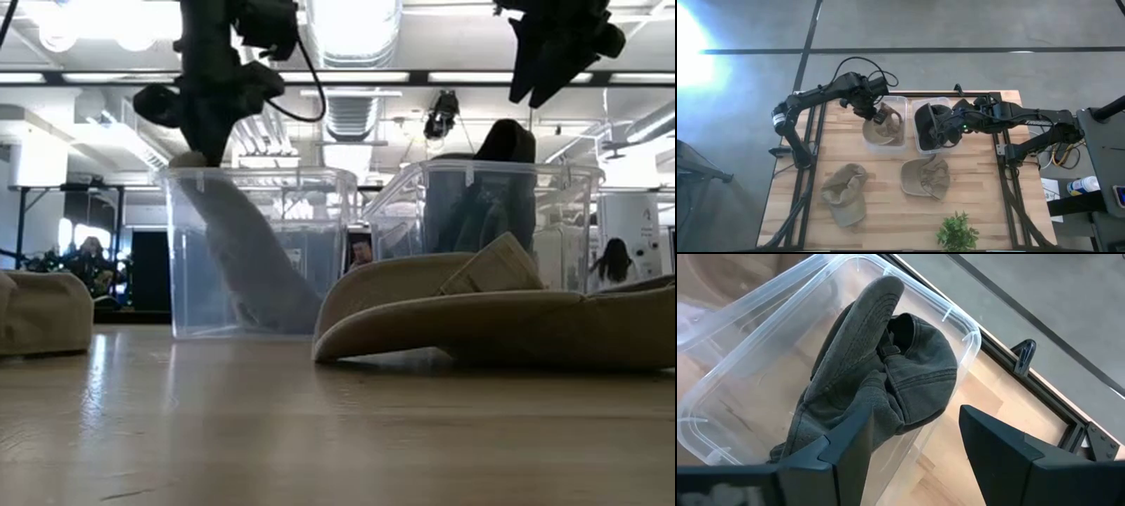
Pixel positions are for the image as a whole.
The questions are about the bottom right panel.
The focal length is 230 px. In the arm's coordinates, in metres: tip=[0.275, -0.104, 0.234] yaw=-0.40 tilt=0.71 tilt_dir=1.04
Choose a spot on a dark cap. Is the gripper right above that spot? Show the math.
Dark cap: at (880, 387)
Where the gripper would land: (905, 433)
Gap right in the picture ~ -0.020 m
Gap up in the picture ~ 0.032 m
Picture right, in the arm's axes = (cos(yaw), sin(yaw)) = (cos(-0.40), sin(-0.40)) = (0.921, -0.389)
Picture up, in the arm's axes = (-sin(yaw), cos(yaw)) = (0.389, 0.921)
Move = gap right * picture right + gap up * picture up = -0.020 * (0.921, -0.389) + 0.032 * (0.389, 0.921) = (-0.006, 0.037) m
Target = tip + move = (0.275, -0.104) + (-0.006, 0.037) = (0.269, -0.067) m
Length of the move = sqrt((-0.006)**2 + 0.037**2) = 0.037 m
Lined up (within 0.02 m)? 0.037 >= 0.02, so no
